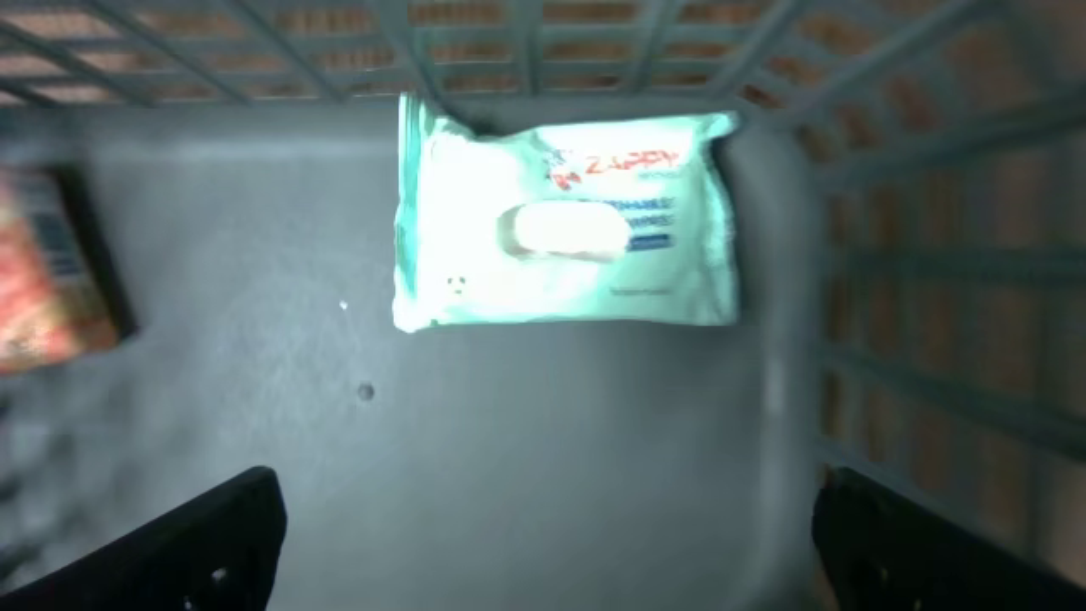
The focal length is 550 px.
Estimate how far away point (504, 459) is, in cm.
22.9
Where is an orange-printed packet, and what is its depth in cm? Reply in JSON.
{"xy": [51, 272], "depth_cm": 20.3}
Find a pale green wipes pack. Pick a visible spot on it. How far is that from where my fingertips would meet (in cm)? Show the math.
Where the fingertips would meet: at (542, 501), depth ~ 9.5 cm
Pale green wipes pack: at (569, 221), depth ~ 19.1 cm
Ahead = object depth - fingertip depth = 19.1 - 9.5 = 9.6 cm
Right of the fingertips ~ 0.8 cm
Down from the fingertips ~ -6.3 cm
Total distance = sqrt(ahead**2 + right**2 + down**2) = sqrt(9.6**2 + 0.8**2 + (-6.3)**2) = 11.5 cm
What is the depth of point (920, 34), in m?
0.126
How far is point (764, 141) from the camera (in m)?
0.208
